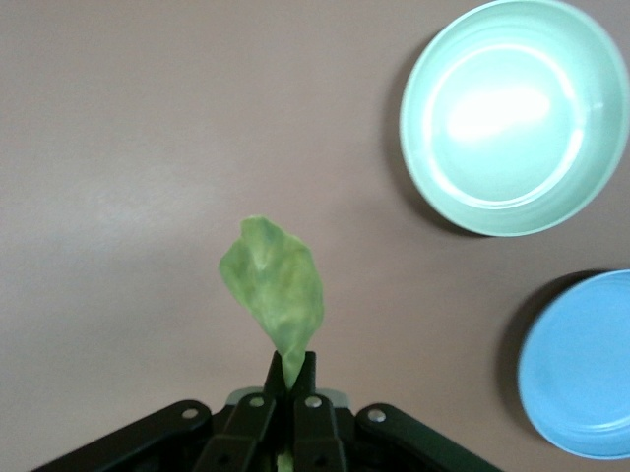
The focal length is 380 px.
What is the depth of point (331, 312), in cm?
36.4
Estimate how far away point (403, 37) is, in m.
0.325
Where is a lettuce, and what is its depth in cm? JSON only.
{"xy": [274, 291], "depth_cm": 14.2}
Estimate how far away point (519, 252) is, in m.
0.360
